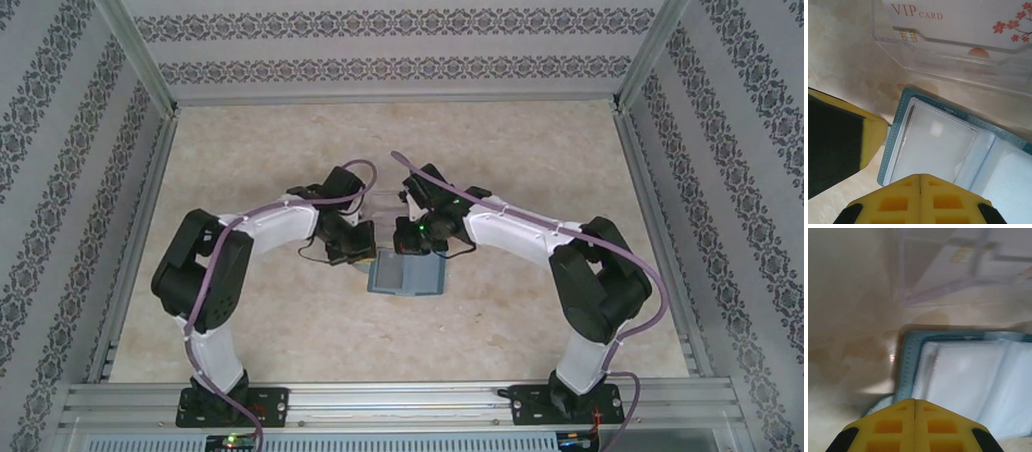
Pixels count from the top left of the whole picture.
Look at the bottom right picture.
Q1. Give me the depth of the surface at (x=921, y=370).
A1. 10.3 cm

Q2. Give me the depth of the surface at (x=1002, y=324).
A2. 13.3 cm

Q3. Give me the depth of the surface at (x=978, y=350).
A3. 11.4 cm

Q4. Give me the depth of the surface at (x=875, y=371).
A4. 9.7 cm

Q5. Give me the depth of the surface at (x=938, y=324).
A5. 10.5 cm

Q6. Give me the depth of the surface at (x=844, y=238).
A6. 6.7 cm

